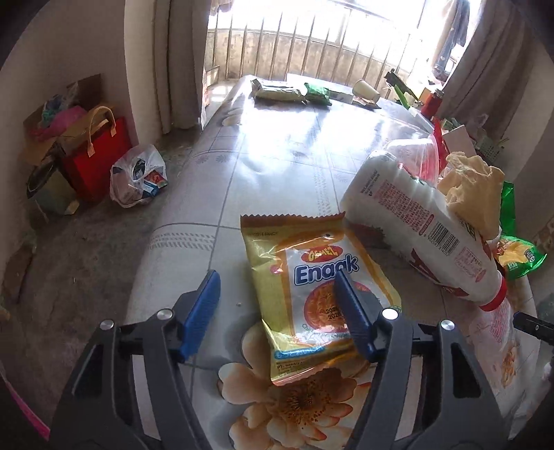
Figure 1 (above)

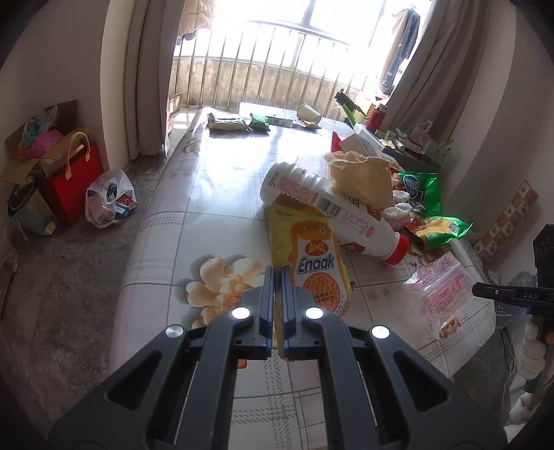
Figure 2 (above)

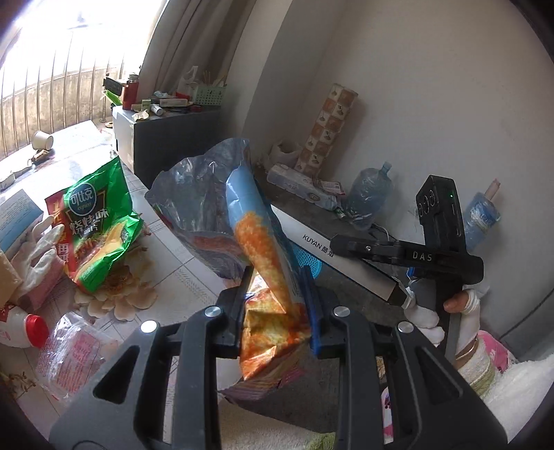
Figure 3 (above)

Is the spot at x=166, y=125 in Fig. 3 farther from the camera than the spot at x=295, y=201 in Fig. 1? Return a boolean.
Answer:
True
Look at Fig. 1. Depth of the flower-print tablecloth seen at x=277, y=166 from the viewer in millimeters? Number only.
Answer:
210
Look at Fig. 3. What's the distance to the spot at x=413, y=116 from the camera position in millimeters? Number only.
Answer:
1157
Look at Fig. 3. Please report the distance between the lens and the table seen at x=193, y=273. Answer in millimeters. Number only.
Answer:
261
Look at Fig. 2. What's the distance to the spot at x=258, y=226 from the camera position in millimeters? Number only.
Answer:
252
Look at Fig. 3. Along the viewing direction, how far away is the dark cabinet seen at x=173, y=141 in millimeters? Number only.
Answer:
947
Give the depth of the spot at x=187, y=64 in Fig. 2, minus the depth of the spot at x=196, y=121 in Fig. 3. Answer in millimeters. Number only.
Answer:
587
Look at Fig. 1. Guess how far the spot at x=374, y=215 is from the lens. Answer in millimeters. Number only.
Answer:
136
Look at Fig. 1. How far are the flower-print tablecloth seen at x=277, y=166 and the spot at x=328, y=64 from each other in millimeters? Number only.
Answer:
2041
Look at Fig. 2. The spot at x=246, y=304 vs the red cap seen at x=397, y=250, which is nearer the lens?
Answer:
spot at x=246, y=304
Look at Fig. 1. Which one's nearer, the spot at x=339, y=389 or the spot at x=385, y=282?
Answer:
spot at x=339, y=389
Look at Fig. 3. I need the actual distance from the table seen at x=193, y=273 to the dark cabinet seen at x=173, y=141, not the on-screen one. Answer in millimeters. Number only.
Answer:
933
